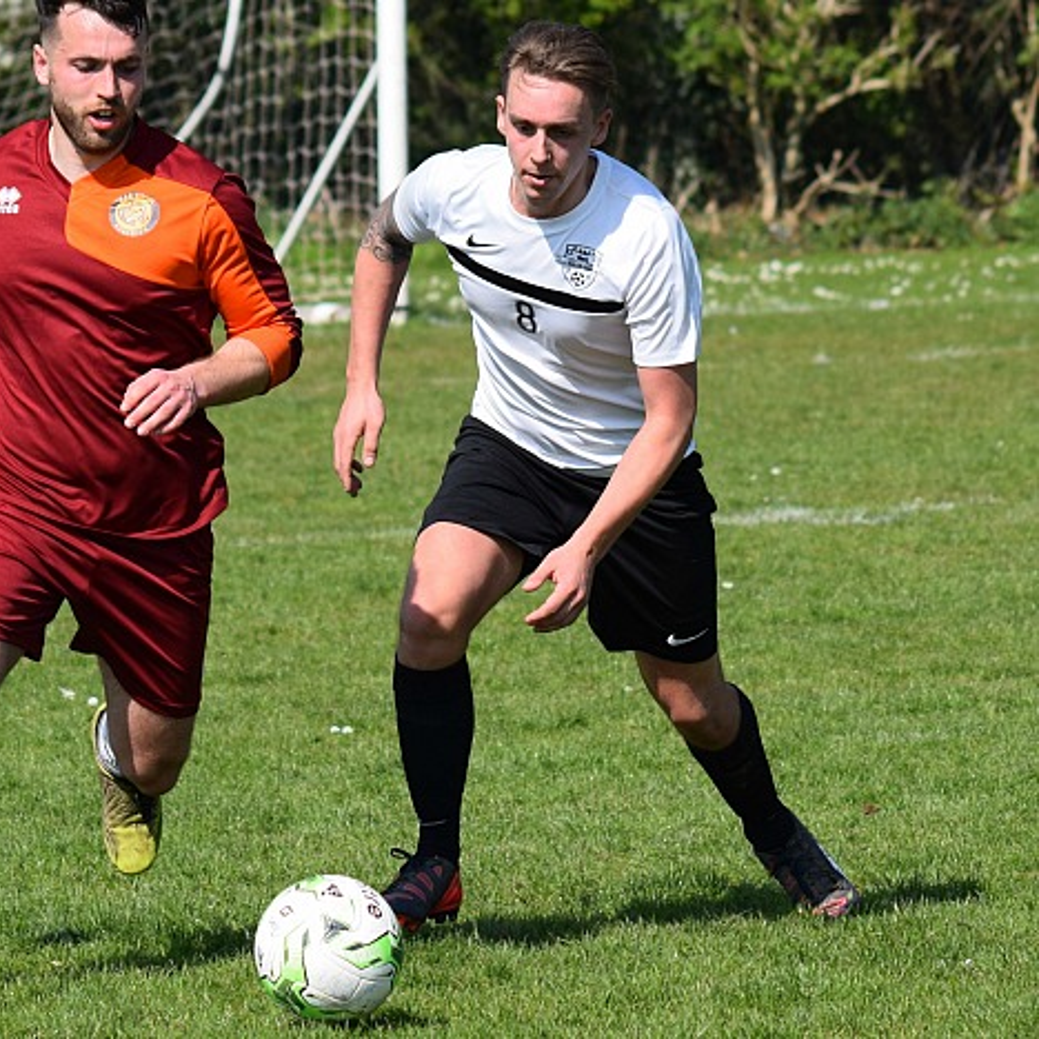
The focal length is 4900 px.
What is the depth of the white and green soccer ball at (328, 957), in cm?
919.5
